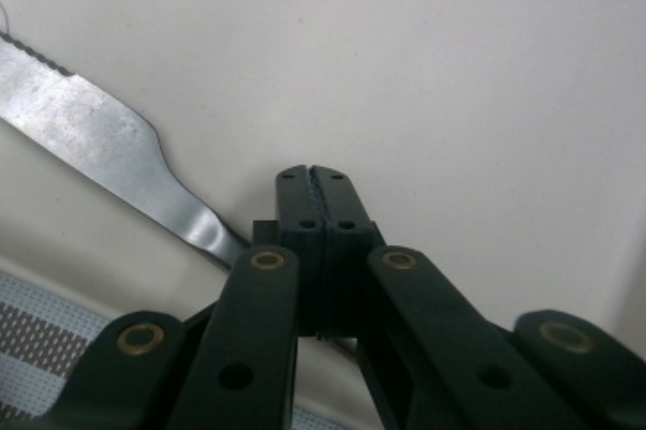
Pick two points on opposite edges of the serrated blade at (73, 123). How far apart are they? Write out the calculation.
Physical size ≈ 2.0 cm
Edge pixels: (54, 153), (98, 87)
Apparent size = √((98 − 54)² + (153 − 87)²) = 79 px
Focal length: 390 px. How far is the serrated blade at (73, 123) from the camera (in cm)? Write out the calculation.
Distance from the camera = focal length × physical size ÷ apparent size = 390 × 2.0 ÷ 79 = 9.9 cm
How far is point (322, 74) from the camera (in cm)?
11.2
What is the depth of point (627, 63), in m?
0.13
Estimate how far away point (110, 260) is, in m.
0.10
